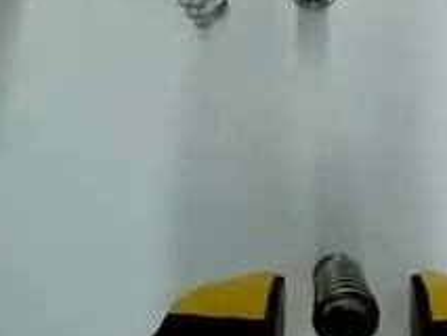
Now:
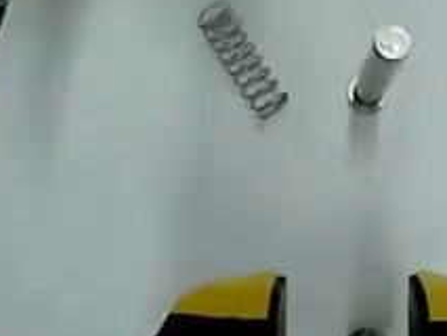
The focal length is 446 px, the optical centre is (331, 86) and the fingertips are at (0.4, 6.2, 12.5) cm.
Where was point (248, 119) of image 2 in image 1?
[189, 32]
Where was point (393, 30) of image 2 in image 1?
out of view
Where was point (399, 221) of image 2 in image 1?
[363, 142]
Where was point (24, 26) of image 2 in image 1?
out of view
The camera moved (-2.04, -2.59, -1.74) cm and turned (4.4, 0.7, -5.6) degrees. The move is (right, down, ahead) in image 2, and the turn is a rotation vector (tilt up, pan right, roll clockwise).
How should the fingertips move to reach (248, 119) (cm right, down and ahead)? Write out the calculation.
Match in image 1: (189, 32)
Lens distortion: small
Corrected for the turn = (189, 32) rotated by (-4.4, -0.7, 5.6) degrees = (188, 53)
Parallax in y = 53 - 119 = -66 px
Pixels from centre = 53 - 86 = -33 px
Depth = (focal length · move down - pixels from centre · move ahead) / parallax = (446 · (-2.59) - (-33) · (-1.74)) / (-66) = (-1155.14 - 57.42) / (-66) = -1212.56 / (-66) = 18.4 cm
Right of the camera = (x - centre x) · depth / focal length = (248 - 331) · 18.4 / 446 = -3.4 cm
Down from the camera = (y - centre y) · depth / focal length = (119 - 86) · 18.4 / 446 = 1.4 cm
From the fingertips = (right, down, depth) - fingertips = (-3.4, 1.4, 18.4) - (0.4, 6.2, 12.5) = (-3.8, -4.8, 5.9) cm
Between the fingers? no
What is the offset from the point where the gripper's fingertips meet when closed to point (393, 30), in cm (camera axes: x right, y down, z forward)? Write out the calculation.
Match in image 1: out of view, so can't triangulate
Depth ≈ 13.6 cm
Right of the camera = (x - centre x) · depth / focal length = (393 - 331) · 13.6 / 446 = 1.9 cm
Down from the camera = (y - centre y) · depth / focal length = (30 - 86) · 13.6 / 446 = -1.7 cm
From the fingertips = (right, down, depth) - fingertips = (1.9, -1.7, 13.6) - (0.4, 6.2, 12.5) = (1.5, -7.9, 1.1) cm
Between the fingers? no
